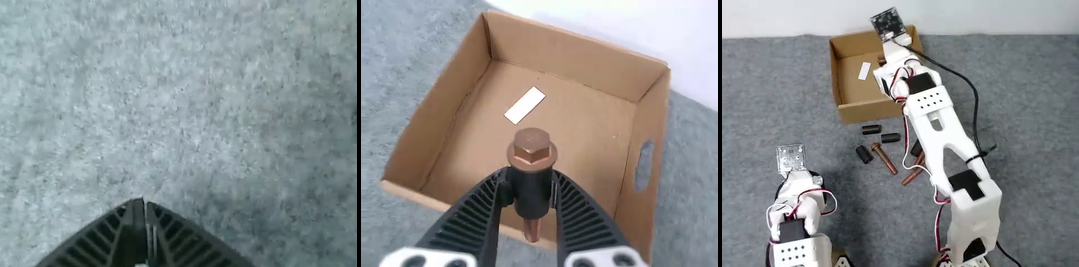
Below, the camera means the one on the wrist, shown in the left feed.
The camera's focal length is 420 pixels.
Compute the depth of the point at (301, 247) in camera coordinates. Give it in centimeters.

16.3

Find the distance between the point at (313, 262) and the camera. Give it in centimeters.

16.1

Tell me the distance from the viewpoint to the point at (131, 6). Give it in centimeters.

20.4

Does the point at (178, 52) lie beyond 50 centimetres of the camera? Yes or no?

No

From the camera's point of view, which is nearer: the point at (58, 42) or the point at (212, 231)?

point at (212, 231)

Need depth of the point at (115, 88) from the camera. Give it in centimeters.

18.8

